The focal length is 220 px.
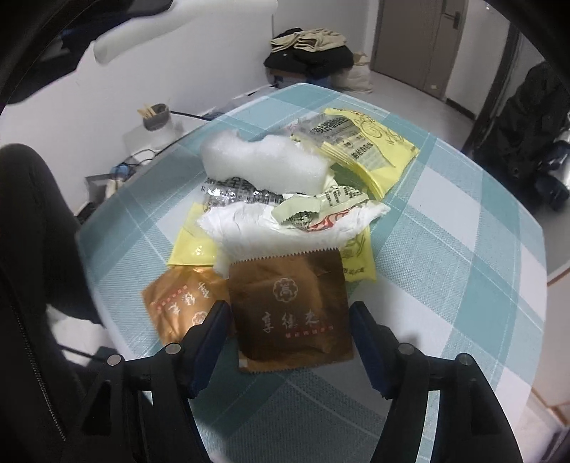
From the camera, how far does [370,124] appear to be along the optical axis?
173 mm

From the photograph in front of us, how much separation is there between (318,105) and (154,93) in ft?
2.812

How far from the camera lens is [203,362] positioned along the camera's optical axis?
7.2cm

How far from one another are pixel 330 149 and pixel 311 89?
20.9cm

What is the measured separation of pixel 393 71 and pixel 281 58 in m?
1.574

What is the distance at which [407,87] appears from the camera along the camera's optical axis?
57.76 inches

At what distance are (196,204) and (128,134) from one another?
904 millimetres

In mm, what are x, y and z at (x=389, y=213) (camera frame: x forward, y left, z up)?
(153, -75, 25)

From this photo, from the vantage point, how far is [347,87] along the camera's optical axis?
1.179 metres

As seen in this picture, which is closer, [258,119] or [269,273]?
[269,273]

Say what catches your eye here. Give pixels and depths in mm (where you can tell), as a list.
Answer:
- pen cup [156, 119]: 583 mm
- yellow wrapper [370, 146]: 152 mm
- dark jacket [36, 249]
- teal checked cloth [445, 249]: 137 mm
- white foam block [263, 167]: 132 mm

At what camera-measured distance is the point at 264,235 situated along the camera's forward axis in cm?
11.8

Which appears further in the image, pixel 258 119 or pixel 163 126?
pixel 163 126

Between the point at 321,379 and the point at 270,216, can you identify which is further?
the point at 270,216

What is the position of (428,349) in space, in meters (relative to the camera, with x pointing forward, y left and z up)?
(0.105, -0.085, -0.063)

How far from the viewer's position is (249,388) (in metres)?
0.099

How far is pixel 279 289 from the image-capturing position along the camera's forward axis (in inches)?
4.21

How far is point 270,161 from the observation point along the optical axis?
5.05 inches
